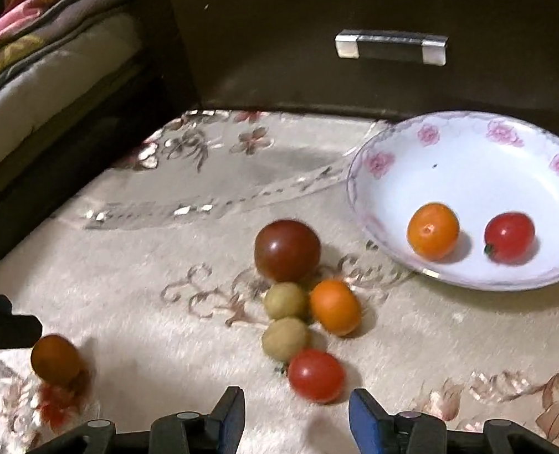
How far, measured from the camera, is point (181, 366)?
9.23 inches

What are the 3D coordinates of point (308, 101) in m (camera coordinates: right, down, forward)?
(0.027, -0.125, 0.393)

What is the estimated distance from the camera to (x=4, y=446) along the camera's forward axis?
20.8cm

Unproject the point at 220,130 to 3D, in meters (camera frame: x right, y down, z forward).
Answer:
(-0.061, -0.102, 0.421)

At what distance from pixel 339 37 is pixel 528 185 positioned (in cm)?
18.9

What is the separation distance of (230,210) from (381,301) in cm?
14.9

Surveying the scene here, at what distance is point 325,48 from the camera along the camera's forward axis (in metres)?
0.346

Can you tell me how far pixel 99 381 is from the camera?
0.777ft

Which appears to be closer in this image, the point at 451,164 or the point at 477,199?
the point at 477,199

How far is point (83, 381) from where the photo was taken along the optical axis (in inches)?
9.39

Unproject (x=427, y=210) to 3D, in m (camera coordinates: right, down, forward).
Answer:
(0.086, -0.012, 0.231)

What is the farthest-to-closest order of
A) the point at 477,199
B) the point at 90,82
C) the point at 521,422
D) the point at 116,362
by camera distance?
1. the point at 90,82
2. the point at 477,199
3. the point at 116,362
4. the point at 521,422

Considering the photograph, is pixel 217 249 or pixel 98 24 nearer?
pixel 217 249

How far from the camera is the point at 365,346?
0.713ft

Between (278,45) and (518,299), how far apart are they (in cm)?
29.8

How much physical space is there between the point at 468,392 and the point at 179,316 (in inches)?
7.25

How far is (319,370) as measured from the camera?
19.0 cm

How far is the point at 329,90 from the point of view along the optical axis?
375mm

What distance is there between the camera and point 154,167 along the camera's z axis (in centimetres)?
40.5

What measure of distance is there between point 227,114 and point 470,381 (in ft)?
1.169

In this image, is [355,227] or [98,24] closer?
[355,227]

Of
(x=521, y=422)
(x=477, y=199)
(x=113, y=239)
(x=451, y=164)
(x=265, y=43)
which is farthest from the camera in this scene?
(x=265, y=43)

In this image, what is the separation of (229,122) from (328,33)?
0.475 ft
